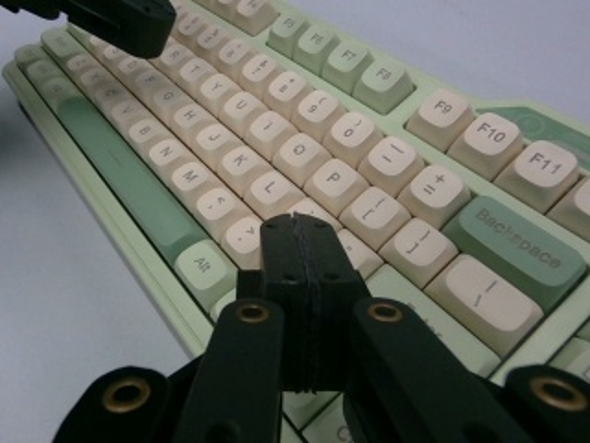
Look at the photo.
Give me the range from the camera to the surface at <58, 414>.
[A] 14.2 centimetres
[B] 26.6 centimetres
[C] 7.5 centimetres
[A] 14.2 centimetres
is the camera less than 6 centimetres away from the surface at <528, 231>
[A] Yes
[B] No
[B] No
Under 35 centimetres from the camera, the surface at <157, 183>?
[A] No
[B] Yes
[B] Yes
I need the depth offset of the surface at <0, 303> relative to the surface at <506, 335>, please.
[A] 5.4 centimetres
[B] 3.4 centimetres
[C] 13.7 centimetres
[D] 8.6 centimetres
[A] 5.4 centimetres
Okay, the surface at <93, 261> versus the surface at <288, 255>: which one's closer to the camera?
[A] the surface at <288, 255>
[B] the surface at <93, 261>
[A] the surface at <288, 255>
